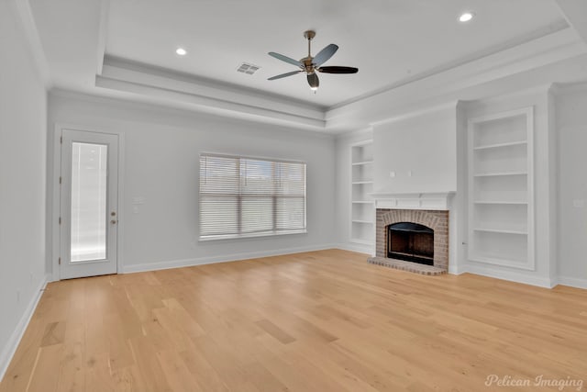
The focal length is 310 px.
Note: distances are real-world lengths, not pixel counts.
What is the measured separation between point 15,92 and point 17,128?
1.01ft

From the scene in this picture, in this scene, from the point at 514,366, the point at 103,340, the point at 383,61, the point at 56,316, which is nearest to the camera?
the point at 514,366

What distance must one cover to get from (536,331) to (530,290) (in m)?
1.61

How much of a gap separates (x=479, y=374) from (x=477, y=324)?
39.0 inches

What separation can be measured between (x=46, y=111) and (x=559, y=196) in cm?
747

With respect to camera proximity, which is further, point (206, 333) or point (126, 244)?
point (126, 244)

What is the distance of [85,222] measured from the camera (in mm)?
4832

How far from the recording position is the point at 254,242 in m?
6.51

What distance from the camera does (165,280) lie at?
4711 mm

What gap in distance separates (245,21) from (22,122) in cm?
242

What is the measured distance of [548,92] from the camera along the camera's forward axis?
4.33 m

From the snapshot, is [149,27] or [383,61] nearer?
[149,27]

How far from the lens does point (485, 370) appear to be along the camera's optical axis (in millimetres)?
2238

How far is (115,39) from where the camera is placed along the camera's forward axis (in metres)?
3.84

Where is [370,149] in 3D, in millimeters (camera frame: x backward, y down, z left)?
(-7270, -1088, -1781)

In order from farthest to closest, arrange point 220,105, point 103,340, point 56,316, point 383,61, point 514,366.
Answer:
point 220,105 > point 383,61 > point 56,316 > point 103,340 > point 514,366

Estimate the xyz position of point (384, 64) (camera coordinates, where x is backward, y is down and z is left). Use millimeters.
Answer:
(-4551, -1909, -1329)

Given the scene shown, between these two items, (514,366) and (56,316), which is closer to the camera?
(514,366)

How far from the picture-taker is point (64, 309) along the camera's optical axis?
11.3ft

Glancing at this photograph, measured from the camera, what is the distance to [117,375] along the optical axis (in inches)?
85.4

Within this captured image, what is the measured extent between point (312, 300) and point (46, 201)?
160 inches

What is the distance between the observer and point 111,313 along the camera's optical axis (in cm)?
335

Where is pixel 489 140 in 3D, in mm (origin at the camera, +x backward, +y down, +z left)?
(-5125, -917, -3210)
